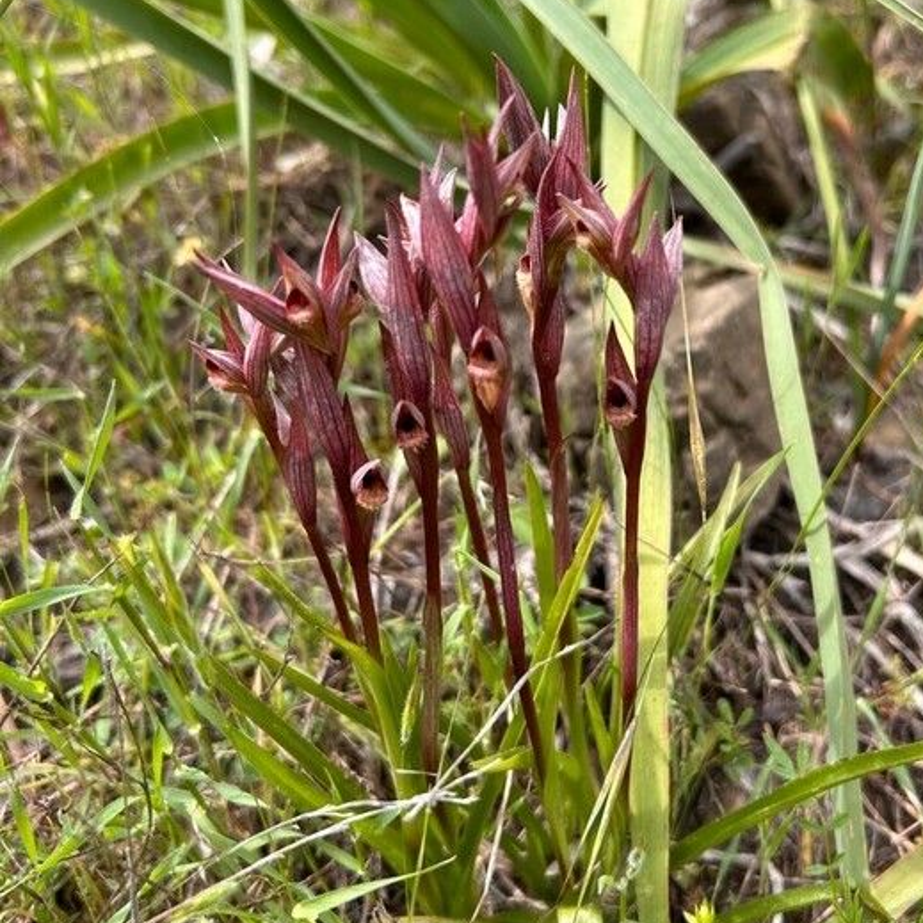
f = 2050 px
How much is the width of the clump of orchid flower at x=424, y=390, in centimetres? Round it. Looks like 12 centimetres.
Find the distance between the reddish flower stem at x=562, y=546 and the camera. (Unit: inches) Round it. 23 inches.
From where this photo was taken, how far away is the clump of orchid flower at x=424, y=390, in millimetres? Close to 530 millimetres.
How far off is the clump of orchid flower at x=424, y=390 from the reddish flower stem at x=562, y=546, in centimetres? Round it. Just about 8 centimetres.
